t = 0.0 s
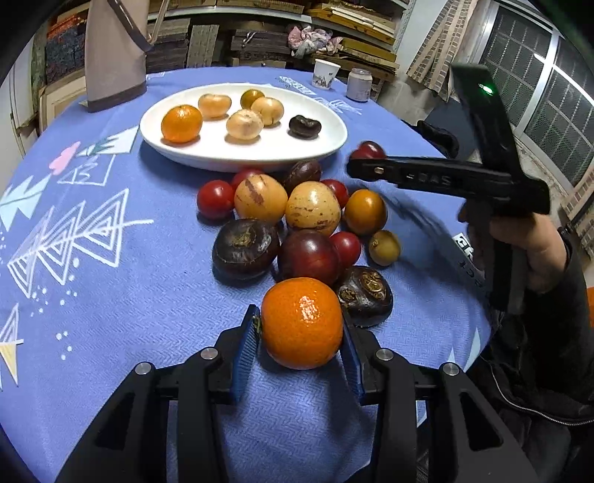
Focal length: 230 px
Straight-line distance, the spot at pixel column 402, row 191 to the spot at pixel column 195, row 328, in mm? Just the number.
269
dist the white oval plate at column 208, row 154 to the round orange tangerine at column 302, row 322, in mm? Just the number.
146
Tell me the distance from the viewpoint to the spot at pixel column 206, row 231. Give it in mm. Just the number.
162
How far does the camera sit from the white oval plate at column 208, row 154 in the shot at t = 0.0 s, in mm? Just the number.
160
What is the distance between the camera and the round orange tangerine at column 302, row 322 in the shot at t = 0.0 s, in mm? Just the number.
91
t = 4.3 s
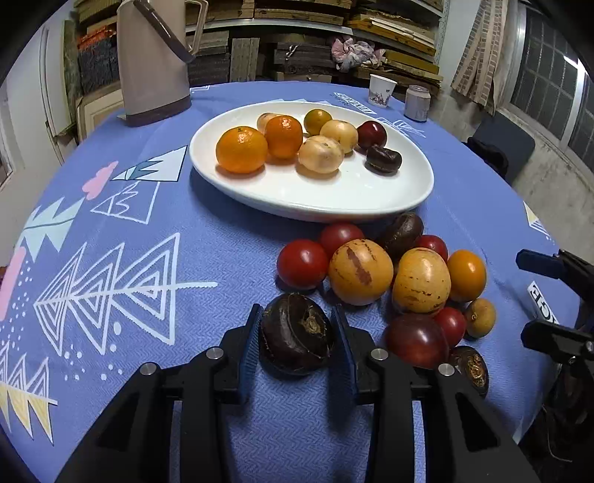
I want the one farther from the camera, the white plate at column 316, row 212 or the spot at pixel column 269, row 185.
spot at pixel column 269, row 185
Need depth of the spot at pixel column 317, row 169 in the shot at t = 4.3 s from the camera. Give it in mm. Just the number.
200
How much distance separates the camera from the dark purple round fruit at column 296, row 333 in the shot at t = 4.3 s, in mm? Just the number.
96
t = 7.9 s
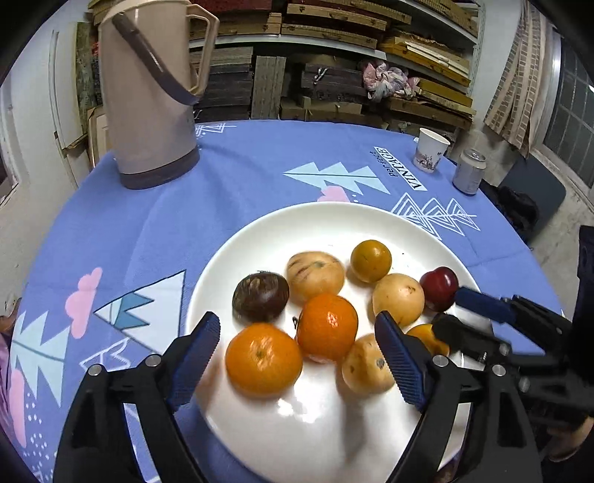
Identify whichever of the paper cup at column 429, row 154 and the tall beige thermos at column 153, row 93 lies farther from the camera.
paper cup
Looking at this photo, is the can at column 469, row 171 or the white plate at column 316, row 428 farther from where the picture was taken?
can
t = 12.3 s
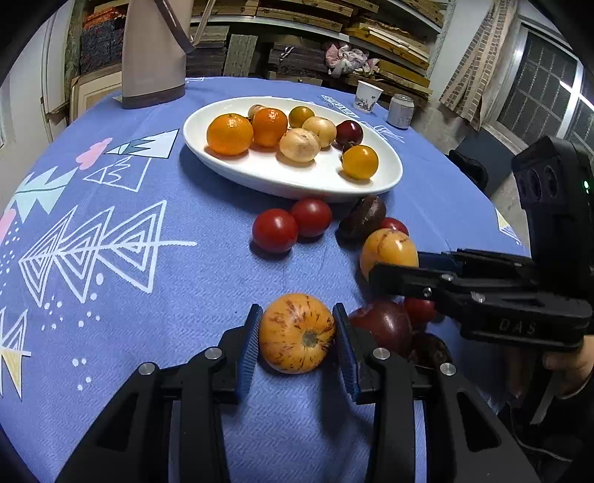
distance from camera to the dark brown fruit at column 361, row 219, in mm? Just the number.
157
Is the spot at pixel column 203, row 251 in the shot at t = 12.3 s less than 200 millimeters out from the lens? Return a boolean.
true
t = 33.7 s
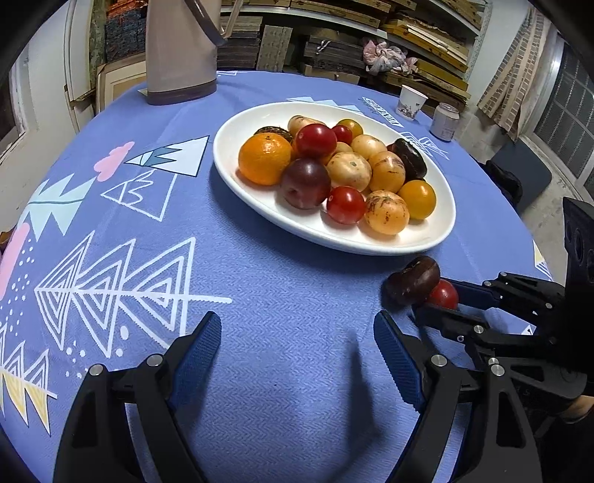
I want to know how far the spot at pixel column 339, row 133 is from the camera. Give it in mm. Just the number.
221
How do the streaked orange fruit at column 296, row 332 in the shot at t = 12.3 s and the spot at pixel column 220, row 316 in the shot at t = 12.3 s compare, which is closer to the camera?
streaked orange fruit at column 296, row 332 in the shot at t = 12.3 s
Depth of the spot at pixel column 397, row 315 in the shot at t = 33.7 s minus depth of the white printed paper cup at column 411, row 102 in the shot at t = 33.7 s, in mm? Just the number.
-271
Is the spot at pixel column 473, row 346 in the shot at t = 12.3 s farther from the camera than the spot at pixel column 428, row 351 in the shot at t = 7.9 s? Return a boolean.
true
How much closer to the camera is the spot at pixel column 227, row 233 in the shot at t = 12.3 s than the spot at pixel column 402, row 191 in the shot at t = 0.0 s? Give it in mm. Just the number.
100
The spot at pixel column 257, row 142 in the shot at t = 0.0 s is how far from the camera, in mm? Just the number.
240
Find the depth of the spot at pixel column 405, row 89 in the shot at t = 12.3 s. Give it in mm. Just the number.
1210
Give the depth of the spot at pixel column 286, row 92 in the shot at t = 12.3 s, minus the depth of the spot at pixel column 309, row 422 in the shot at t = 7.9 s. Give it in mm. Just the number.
355
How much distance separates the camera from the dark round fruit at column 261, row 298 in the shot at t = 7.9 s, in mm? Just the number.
159
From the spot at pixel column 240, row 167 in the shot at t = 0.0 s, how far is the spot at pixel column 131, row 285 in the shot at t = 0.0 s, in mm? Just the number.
125
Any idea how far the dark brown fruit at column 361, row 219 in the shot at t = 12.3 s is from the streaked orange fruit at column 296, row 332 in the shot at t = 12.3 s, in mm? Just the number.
96
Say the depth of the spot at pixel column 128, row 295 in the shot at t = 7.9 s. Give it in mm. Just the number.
177
